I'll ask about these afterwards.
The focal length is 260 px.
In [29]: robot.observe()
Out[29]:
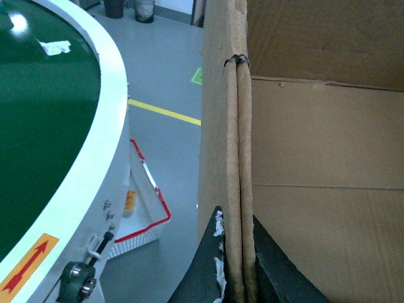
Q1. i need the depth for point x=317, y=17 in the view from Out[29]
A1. 9.9 inches

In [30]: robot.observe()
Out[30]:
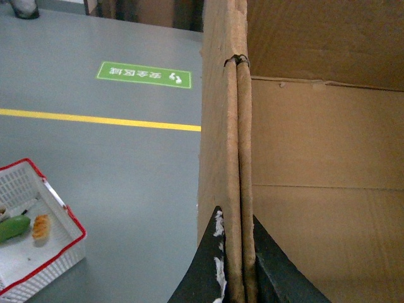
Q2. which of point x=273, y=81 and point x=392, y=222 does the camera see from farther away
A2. point x=273, y=81

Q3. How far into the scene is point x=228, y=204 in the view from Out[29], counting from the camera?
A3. 3.0 inches

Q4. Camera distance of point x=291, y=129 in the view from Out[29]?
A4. 12.4 inches

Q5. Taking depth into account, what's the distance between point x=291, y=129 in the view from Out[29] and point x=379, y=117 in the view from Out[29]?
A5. 5.0 inches

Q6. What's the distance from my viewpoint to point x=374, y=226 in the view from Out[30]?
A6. 10.8 inches

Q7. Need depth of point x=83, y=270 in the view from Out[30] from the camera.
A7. 37.8 inches

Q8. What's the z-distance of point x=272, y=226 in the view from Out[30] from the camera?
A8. 10.3 inches

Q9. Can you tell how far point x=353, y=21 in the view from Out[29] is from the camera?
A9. 10.0 inches

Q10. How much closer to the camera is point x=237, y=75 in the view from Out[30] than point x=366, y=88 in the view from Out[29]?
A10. 10.3 inches

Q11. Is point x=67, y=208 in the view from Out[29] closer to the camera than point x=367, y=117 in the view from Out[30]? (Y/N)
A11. N

